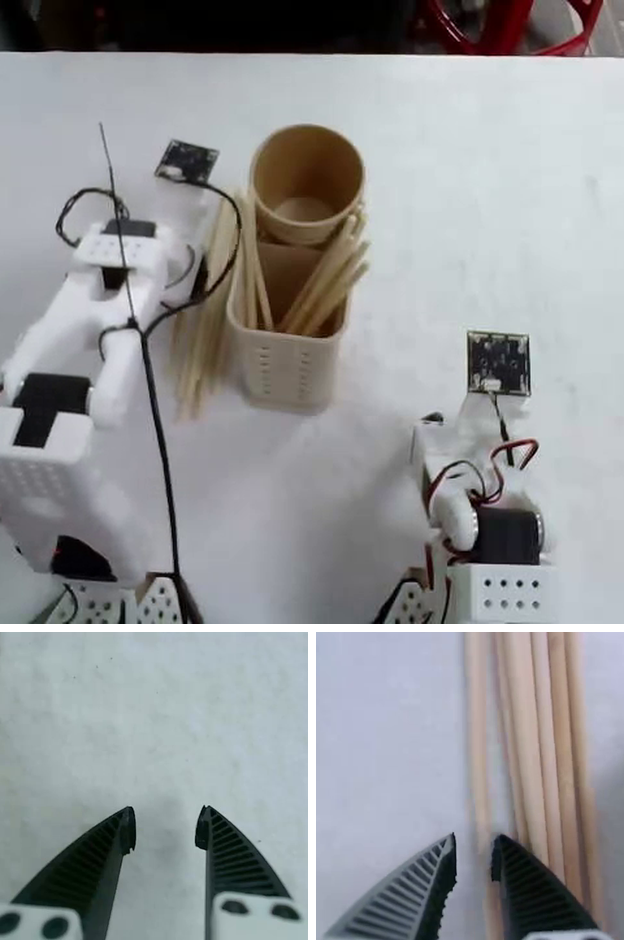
Taking point <386, 886> as the reference, the outermost chopstick near <475, 726> is farther away by 26 mm.
From where the picture was taken, point <423, 650> is about 123 mm away.
Point <487, 771> has a depth from the camera of 127 mm.
The distance between the lens and point <411, 811> is 131 mm.
A string stretched from point <559, 916> to the outermost chopstick near <475, 726> would measure 74 mm.
In the comparison between point <539, 717> and point <559, 916>, the closer to the camera is point <559, 916>.
Point <367, 774> has a depth from the camera of 130 mm.
